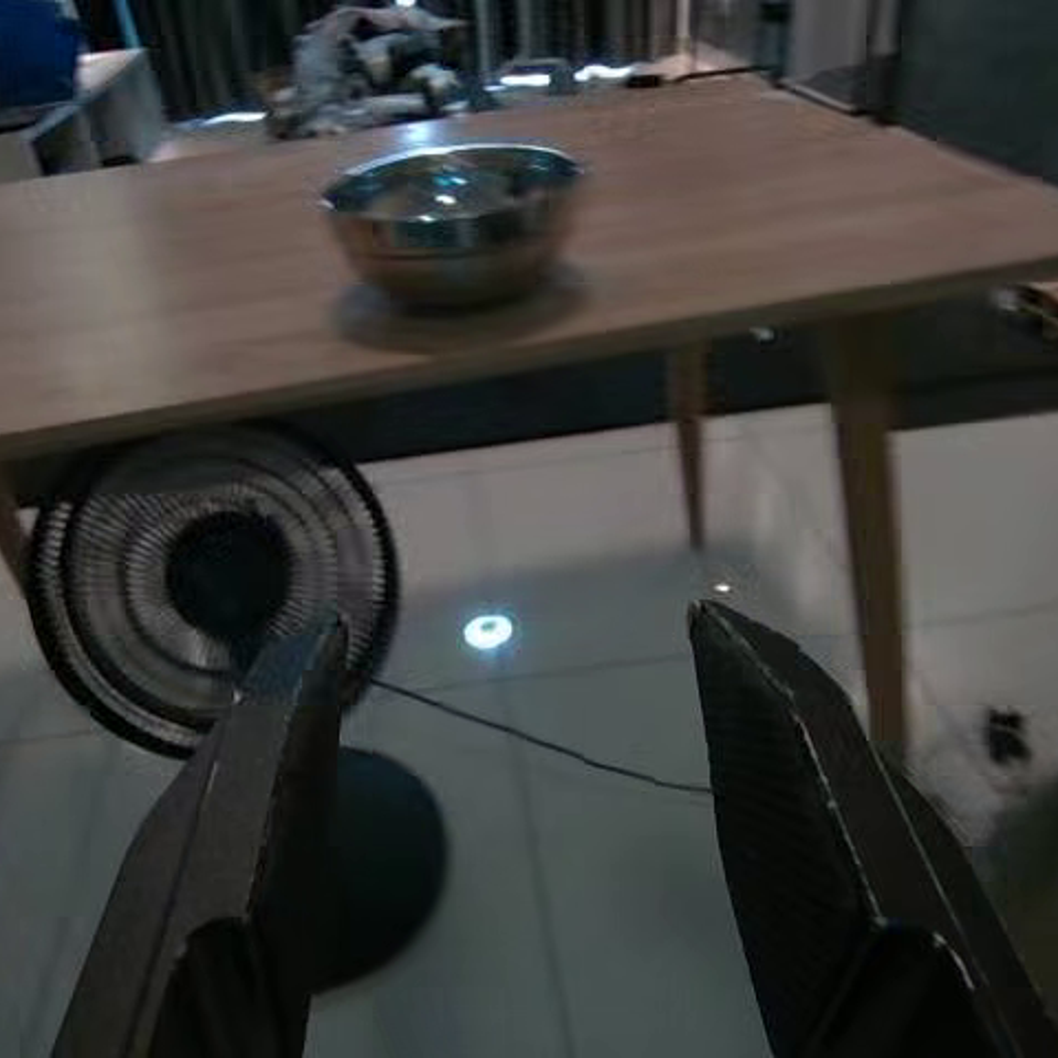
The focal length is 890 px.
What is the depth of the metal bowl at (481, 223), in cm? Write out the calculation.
Actual span ≈ 15.9 cm
Opposite edges: (338, 235), (571, 217)
Span in the image = √((571 - 338)² + (235 - 217)²) = 234 px
Depth = focal length × actual span / span in the image = 890 × 15.9 / 234 = 60.5 cm
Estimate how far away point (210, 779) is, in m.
0.080
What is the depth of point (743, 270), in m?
0.596
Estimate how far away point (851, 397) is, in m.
0.707
